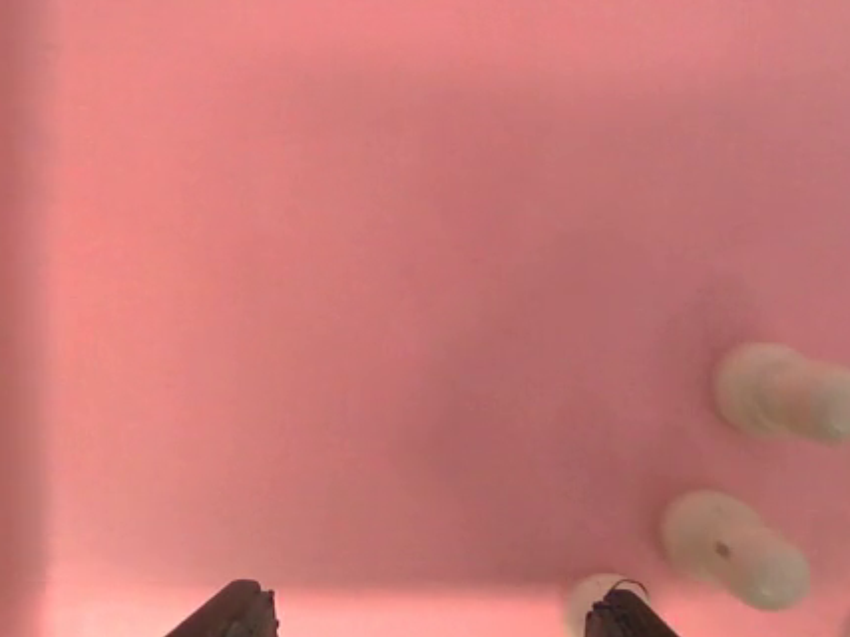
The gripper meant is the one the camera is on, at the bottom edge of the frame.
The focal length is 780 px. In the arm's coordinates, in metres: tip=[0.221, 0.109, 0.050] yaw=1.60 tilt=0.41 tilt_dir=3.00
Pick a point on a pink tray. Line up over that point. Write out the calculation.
Pink tray: at (377, 200)
Going straight down, the gripper lands at: (422, 542)
Gap right in the picture ≈ -0.007 m
Gap up in the picture ≈ 0.058 m
Picture right, in the arm's axes = (cos(yaw), sin(yaw)) = (cos(1.60), sin(1.60)) = (-0.029, 1.000)
Picture up, in the arm's axes = (-sin(yaw), cos(yaw)) = (-1.000, -0.029)
Move = gap right × picture right + gap up × picture up = -0.007 × (-0.029, 1.000) + 0.058 × (-1.000, -0.029) = (-0.058, -0.009) m
Target = tip + move = (0.221, 0.109) + (-0.058, -0.009) = (0.163, 0.100) m
Distance to move = √((-0.058)² + (-0.009)²) = 0.059 m
Lined up to begin with (within 0.02 m)? 0.059 ≥ 0.02, so no
